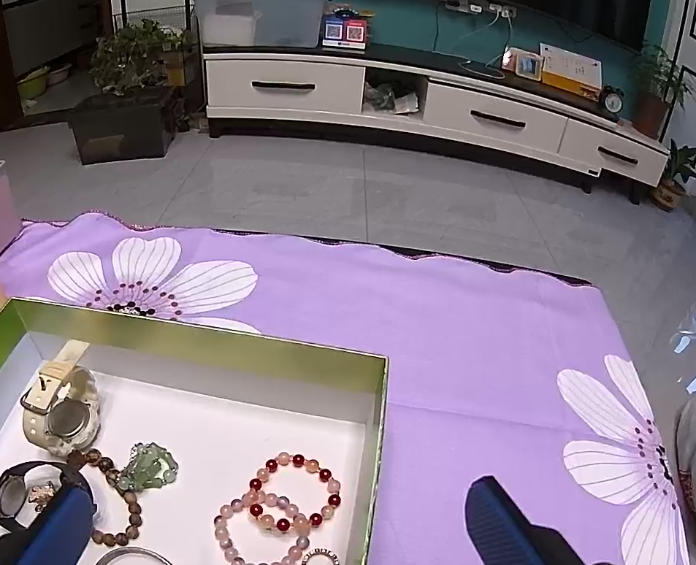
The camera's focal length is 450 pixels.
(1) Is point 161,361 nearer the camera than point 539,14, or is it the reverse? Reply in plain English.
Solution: Depth-wise, of point 161,361 and point 539,14, the nearer is point 161,361.
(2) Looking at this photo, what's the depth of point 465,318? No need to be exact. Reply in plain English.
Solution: The camera is separated from point 465,318 by 41 cm.
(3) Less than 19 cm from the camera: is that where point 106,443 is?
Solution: no
